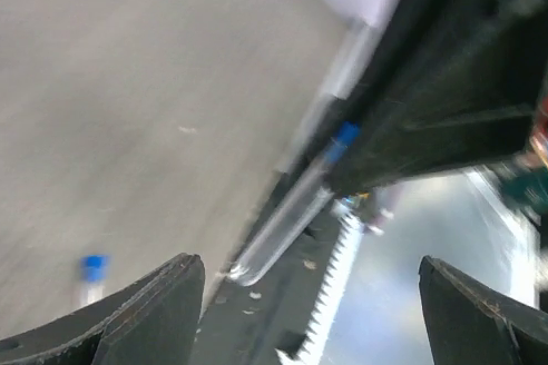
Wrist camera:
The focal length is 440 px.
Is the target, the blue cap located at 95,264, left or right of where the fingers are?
Left
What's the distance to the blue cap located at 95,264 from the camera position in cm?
Approx. 29.9 cm
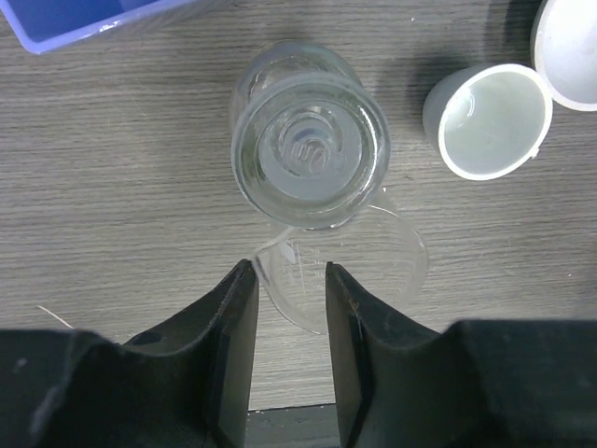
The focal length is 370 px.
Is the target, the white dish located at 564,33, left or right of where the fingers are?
Right
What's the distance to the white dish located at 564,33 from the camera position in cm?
Approx. 15.0 cm
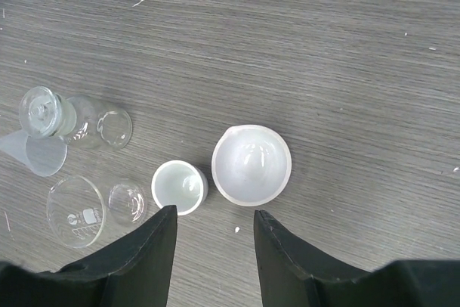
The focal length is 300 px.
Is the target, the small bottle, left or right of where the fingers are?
Left
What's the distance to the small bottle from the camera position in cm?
Approx. 24.1 cm
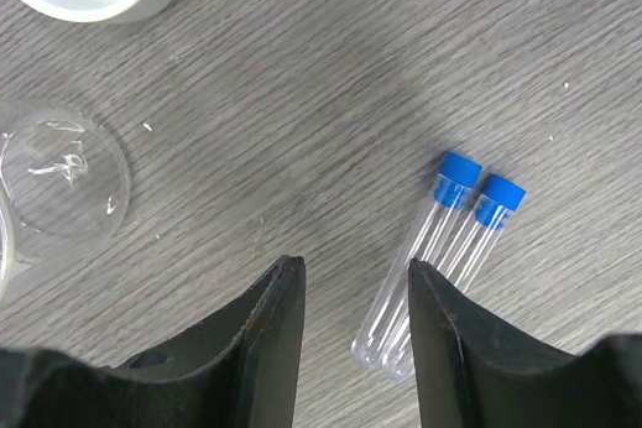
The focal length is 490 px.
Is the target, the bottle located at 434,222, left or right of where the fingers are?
Right
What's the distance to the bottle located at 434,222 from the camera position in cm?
Approx. 17.5 cm
